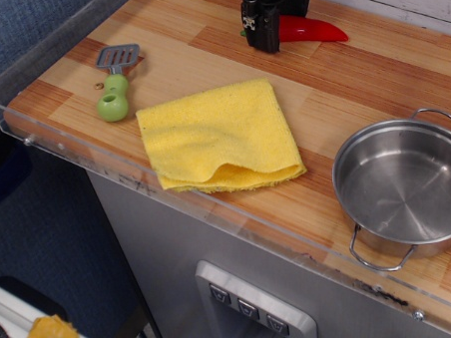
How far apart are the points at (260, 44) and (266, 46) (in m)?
0.006
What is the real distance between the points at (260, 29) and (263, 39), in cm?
1.0
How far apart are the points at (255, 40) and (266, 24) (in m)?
0.033
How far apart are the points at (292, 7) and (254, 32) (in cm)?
5.8
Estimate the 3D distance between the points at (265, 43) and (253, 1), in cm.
5.6
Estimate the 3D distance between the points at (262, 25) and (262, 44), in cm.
2.9
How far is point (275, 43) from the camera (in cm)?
50.3
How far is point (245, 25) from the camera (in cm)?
47.8
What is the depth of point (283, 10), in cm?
55.3
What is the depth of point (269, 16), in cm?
47.5
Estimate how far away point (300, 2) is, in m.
0.539
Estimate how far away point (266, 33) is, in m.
0.500
